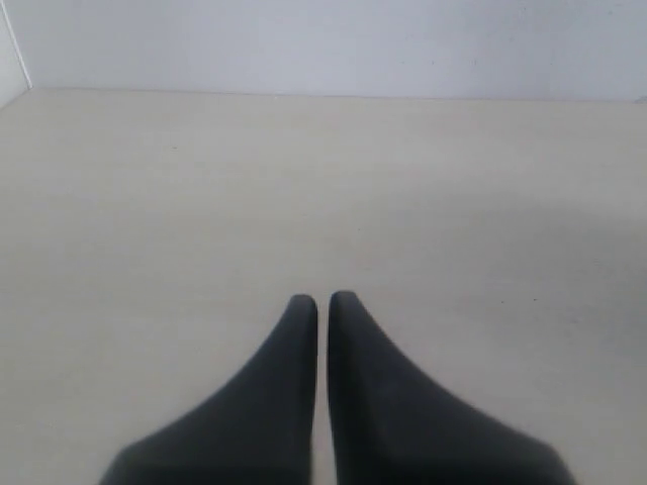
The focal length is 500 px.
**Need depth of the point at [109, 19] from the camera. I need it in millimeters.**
626 mm

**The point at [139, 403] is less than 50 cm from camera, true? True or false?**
true

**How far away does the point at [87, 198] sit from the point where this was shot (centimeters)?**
47.2 cm

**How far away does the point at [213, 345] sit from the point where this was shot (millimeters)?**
331 mm

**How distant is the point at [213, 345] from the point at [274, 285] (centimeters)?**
6.6 cm

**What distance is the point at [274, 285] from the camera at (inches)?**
14.8 in

